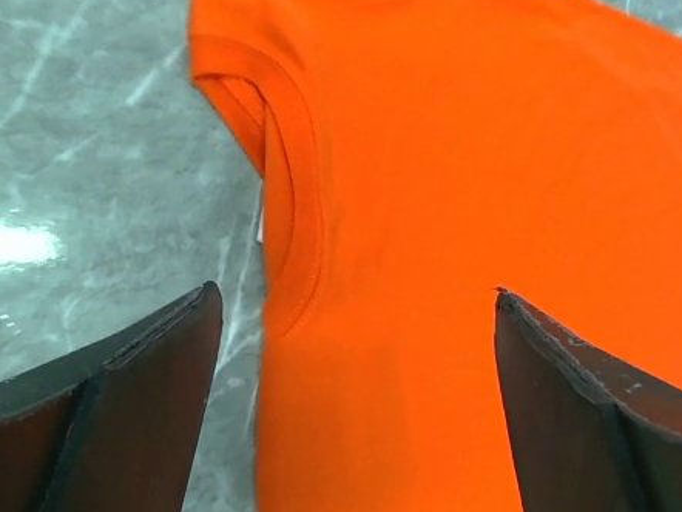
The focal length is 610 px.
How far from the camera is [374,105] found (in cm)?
37.1

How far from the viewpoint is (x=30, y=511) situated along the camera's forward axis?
0.074 meters

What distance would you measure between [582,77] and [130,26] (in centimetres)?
33.0

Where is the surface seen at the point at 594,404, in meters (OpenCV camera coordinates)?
(0.034, 0.020, 0.080)

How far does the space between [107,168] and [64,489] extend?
0.252 meters

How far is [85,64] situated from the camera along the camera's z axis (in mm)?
308

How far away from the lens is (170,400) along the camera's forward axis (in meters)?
0.119

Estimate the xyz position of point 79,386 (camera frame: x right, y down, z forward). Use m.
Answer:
(-0.037, 0.019, 0.089)

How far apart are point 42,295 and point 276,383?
0.403 feet

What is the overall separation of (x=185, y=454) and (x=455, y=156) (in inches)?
12.16

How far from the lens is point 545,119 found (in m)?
0.436

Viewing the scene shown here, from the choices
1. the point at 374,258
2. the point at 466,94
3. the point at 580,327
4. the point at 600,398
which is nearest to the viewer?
the point at 600,398

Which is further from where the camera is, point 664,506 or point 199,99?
point 199,99

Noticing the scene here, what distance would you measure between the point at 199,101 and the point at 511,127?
21.8 centimetres

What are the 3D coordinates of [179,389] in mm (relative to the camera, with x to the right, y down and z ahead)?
(-32, 27, 124)

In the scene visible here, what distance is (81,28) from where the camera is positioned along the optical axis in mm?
308

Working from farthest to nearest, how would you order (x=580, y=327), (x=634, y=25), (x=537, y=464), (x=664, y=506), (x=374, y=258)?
(x=634, y=25), (x=580, y=327), (x=374, y=258), (x=537, y=464), (x=664, y=506)

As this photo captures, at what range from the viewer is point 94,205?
0.998ft

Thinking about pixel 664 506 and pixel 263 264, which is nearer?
pixel 664 506

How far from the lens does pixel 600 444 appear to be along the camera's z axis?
77 mm

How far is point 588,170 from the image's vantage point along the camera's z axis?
451 mm

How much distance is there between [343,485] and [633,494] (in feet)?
0.972

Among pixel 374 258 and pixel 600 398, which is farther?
pixel 374 258
